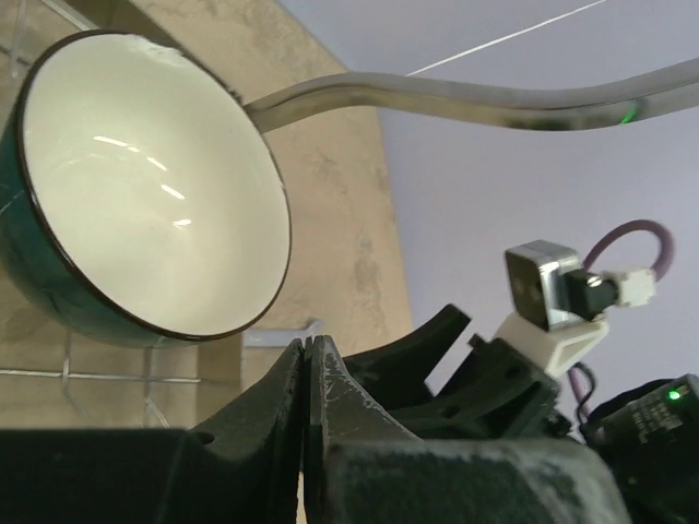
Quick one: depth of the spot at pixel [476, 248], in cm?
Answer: Roughly 71.3 cm from the viewpoint.
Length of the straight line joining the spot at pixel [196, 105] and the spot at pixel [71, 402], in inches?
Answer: Looks like 6.2 in.
